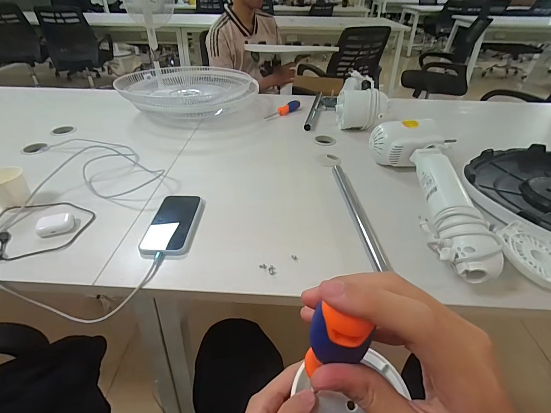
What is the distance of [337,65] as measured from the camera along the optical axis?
222.6 cm

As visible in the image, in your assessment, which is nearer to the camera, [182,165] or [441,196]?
[441,196]

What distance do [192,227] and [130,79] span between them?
2.710ft

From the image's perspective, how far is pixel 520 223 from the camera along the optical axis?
0.536 metres

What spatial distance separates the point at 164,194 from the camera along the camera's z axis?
67.2cm

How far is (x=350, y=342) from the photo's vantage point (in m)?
0.142

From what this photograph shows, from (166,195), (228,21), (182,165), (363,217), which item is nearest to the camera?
(363,217)

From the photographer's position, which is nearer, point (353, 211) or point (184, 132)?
point (353, 211)

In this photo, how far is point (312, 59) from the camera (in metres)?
2.469

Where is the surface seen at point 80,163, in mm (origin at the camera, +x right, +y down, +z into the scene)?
(-449, -100, 691)

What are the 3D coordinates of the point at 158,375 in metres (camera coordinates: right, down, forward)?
(-0.315, 0.454, 0.808)

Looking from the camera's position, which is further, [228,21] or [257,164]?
[228,21]

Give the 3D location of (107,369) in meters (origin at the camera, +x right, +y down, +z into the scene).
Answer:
(-0.637, 0.618, 1.137)

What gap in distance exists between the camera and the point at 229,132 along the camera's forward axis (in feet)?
3.435

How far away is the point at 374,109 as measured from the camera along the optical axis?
0.898m

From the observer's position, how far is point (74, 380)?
1.925 feet

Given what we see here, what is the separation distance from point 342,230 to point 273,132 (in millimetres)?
551

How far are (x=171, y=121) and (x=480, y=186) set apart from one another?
95.1 cm

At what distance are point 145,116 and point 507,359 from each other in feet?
5.611

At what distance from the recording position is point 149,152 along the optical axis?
38.19 inches

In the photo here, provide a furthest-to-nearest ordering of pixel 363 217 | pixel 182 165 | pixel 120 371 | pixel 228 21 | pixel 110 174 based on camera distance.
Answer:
pixel 228 21 > pixel 120 371 > pixel 182 165 > pixel 110 174 > pixel 363 217

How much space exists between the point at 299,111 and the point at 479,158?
0.588 m

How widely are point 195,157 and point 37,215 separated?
505 millimetres
